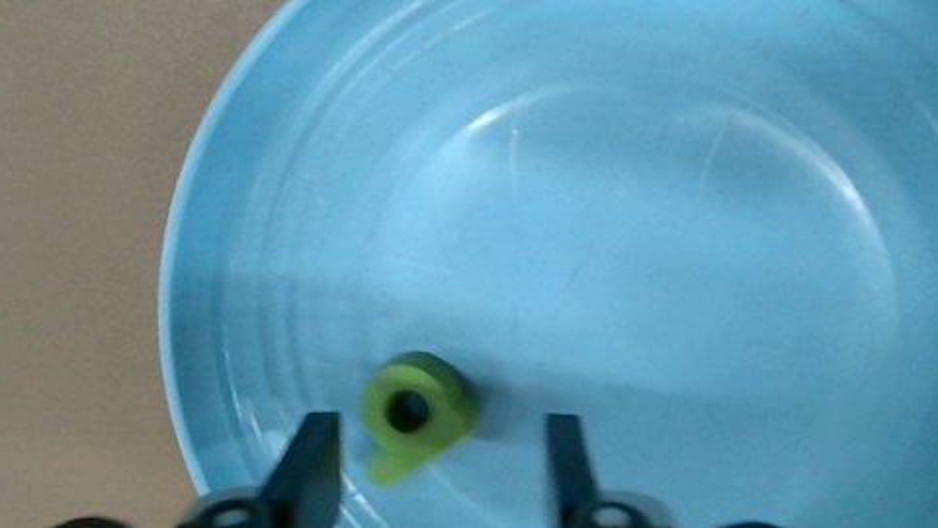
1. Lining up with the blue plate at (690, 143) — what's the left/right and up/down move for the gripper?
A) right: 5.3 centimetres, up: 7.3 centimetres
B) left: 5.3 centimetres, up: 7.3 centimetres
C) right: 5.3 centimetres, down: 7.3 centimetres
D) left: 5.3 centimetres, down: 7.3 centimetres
A) right: 5.3 centimetres, up: 7.3 centimetres
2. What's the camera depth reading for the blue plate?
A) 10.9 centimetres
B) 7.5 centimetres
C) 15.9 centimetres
C) 15.9 centimetres
